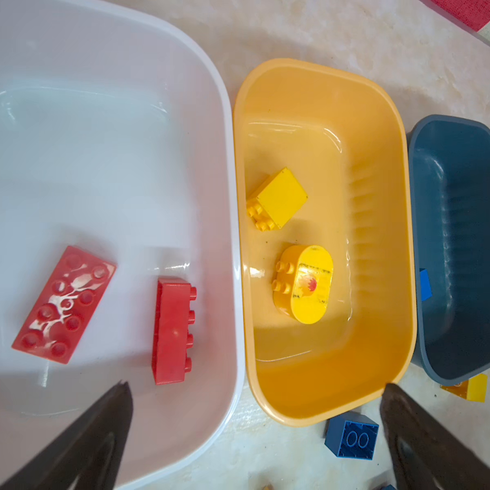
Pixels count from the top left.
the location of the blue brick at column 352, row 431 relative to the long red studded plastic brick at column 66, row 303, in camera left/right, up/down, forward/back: 8 in to the right, 5 in down and 4 in forward
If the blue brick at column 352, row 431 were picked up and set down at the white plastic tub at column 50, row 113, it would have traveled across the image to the left.
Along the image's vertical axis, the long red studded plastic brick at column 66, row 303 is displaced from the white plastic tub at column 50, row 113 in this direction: down.
